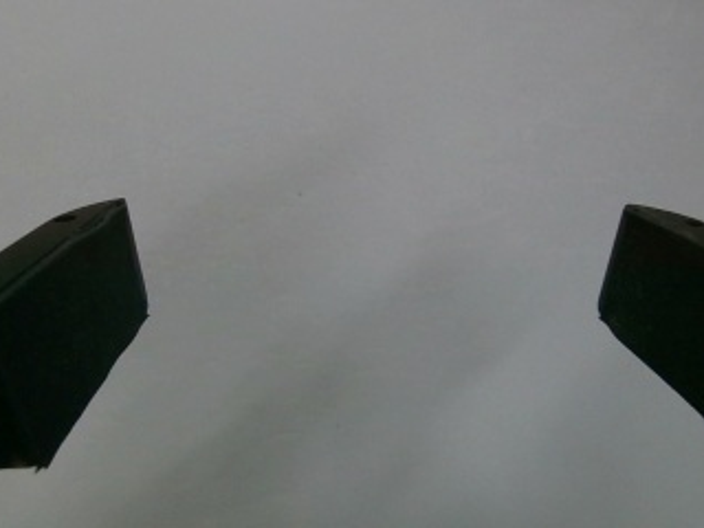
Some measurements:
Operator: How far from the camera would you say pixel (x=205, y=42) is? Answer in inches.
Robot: Close to 8.9 in.
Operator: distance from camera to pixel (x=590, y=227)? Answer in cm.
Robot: Maybe 18.5 cm.
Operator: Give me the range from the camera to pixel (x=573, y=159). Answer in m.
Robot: Depth: 0.200 m.
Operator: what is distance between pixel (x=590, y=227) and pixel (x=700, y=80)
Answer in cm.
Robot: They're about 10.7 cm apart.
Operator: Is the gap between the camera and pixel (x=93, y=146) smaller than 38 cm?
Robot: Yes.
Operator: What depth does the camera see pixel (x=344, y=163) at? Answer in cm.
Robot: Somewhere near 19.5 cm.
